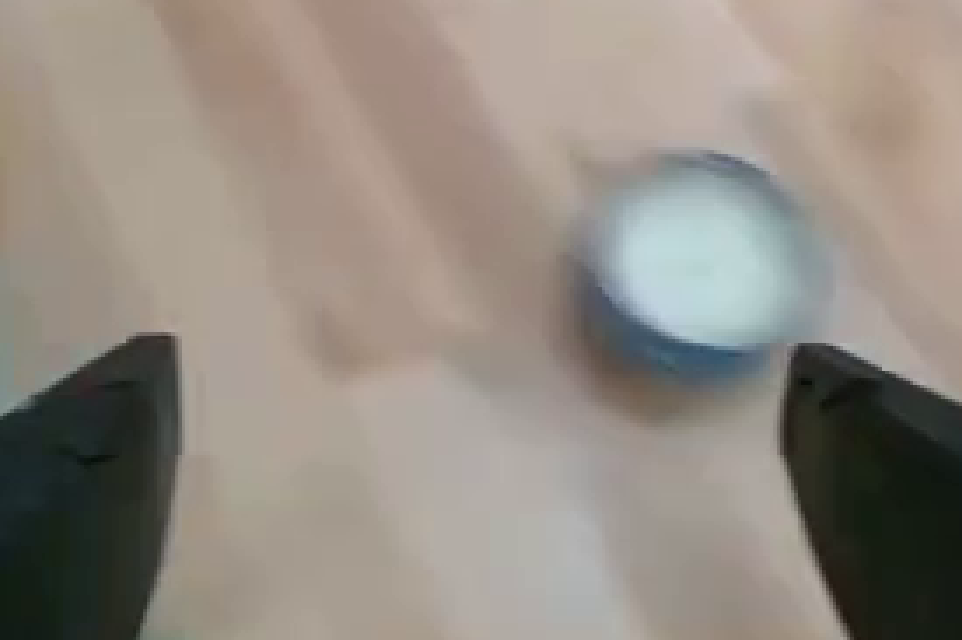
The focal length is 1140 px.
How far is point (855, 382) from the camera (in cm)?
9.3
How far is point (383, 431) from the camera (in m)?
0.313
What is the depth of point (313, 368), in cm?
32.2
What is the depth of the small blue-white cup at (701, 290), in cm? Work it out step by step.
Real size ≈ 6.2 cm
Opposite edges: (701, 155), (701, 386)
Size in the image = 386 − 155 = 231 px
Distance from the camera = focal length × real size / size in the image = 1140 × 6.2 / 231 = 30.6 cm
